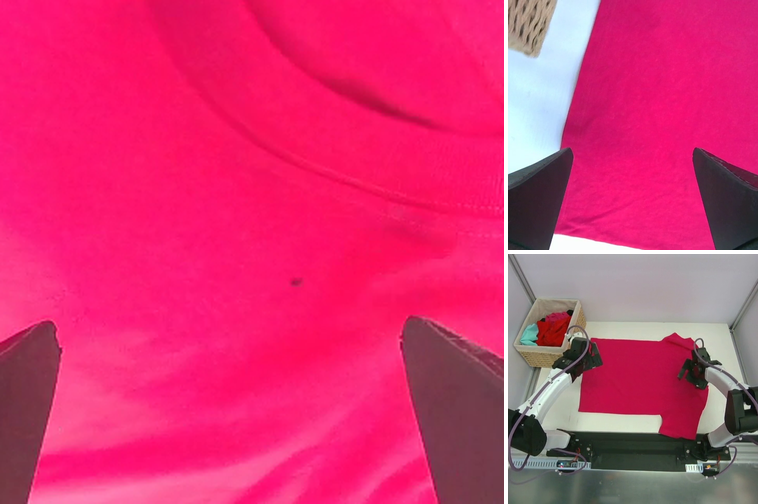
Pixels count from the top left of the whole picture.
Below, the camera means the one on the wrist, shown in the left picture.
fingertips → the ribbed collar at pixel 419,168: 7.1 cm
